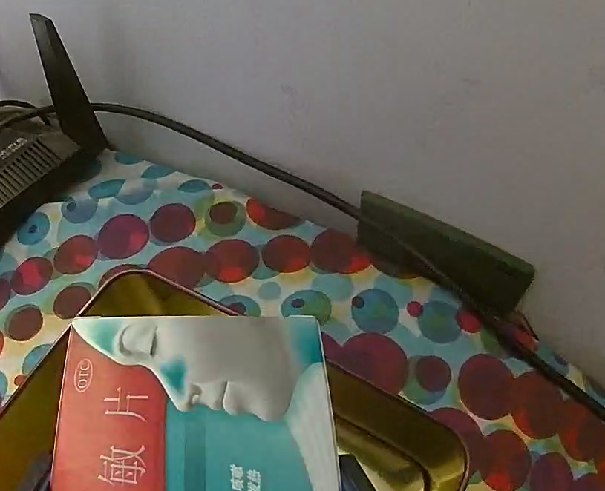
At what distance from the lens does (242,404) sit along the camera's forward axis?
4.19 inches

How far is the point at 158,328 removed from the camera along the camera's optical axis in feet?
0.382

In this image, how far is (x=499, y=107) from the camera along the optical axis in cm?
17.3

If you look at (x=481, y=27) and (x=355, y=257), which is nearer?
(x=481, y=27)

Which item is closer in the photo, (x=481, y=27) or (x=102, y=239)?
(x=481, y=27)

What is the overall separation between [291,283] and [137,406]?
141mm

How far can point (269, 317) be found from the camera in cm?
12.7

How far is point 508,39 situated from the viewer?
0.150 metres

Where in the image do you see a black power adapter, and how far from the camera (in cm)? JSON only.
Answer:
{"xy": [445, 252], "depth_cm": 23.2}

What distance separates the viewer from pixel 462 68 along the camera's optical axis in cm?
17.0

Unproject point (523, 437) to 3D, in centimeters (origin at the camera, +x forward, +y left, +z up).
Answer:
(18.9, -11.2, -8.3)

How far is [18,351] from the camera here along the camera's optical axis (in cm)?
20.4

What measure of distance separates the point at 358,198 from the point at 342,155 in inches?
1.07

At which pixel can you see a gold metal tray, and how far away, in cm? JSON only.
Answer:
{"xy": [412, 440], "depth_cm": 16.0}

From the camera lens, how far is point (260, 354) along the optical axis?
118 mm

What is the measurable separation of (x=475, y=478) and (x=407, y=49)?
0.184 metres

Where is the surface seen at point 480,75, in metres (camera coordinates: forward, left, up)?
(0.168, -0.074, 0.071)

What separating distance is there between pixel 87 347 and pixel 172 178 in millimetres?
187
